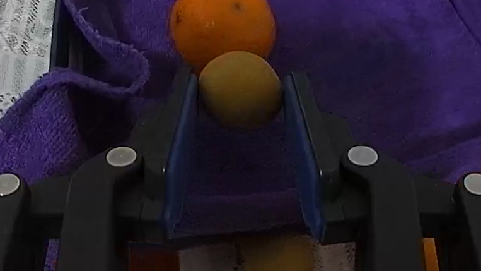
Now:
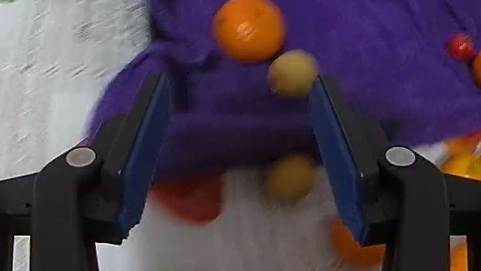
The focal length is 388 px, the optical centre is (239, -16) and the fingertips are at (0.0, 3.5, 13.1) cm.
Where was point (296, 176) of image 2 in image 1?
out of view
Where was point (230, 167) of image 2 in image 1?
[185, 248]
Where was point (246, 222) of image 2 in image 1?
out of view
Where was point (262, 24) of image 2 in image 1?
[239, 19]
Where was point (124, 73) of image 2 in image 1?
[11, 117]
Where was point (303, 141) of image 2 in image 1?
[293, 214]
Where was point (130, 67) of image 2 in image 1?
[19, 108]
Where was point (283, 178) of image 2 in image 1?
out of view
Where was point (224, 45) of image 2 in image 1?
[182, 53]
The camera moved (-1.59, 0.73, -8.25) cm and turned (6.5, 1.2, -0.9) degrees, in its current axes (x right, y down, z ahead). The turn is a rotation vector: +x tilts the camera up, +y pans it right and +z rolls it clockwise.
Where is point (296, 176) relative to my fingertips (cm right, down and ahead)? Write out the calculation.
Same point in image 1: out of view, so can't triangulate
Depth by eye ≈ 17.0 cm
Right of the camera ≈ 2.8 cm
Down from the camera ≈ 9.3 cm
From the fingertips = (right, down, depth) − fingertips = (2.8, 9.3, 17.0) − (0.0, 3.5, 13.1) = (2.8, 5.8, 3.9) cm
Between the fingers? no
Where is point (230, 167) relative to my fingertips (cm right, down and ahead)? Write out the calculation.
Same point in image 1: (185, 248)
Lens distortion: too large to triangulate
Depth by eye ≈ 17.7 cm
Right of the camera ≈ -0.5 cm
Down from the camera ≈ 9.0 cm
From the fingertips = (right, down, depth) − fingertips = (-0.5, 9.0, 17.7) − (0.0, 3.5, 13.1) = (-0.5, 5.5, 4.6) cm
Between the fingers? no
